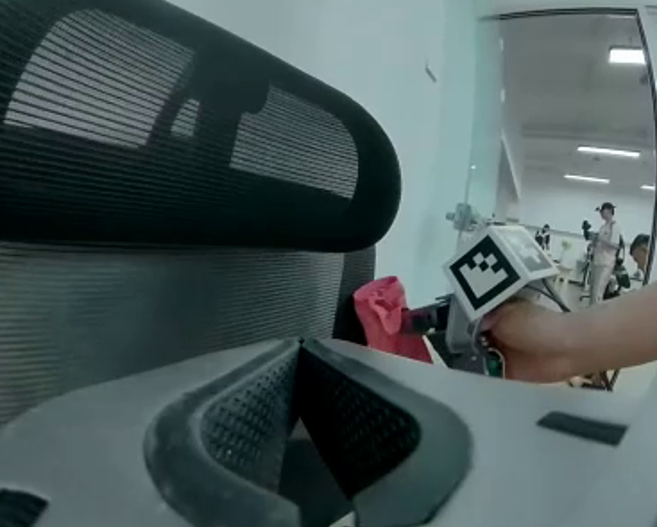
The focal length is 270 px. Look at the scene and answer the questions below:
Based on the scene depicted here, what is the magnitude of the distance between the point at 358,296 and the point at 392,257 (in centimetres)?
37.7

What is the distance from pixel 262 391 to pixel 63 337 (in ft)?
0.519

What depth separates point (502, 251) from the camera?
222 millimetres

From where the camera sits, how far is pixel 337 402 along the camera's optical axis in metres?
0.093

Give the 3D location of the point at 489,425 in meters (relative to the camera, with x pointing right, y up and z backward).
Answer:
(0.039, -0.041, -0.060)

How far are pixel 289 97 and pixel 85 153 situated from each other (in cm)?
16.3

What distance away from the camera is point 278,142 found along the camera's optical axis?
0.199m

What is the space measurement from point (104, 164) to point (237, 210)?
0.329 ft

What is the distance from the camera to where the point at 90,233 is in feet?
0.422

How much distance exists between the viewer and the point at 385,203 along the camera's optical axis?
261 millimetres

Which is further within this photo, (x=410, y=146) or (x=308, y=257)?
(x=410, y=146)

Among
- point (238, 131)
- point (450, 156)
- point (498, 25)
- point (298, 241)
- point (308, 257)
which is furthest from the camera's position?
point (498, 25)

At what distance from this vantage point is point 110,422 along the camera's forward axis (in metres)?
0.053

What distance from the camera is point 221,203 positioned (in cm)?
18.5

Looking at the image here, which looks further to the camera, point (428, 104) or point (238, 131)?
point (428, 104)

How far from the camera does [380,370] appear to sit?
9.2cm

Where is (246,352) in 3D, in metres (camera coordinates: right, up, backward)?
(-0.031, -0.035, -0.101)

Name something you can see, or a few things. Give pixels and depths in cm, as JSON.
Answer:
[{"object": "cloth", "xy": [382, 314], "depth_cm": 33.8}, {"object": "headrest", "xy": [135, 137], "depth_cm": 12.0}]
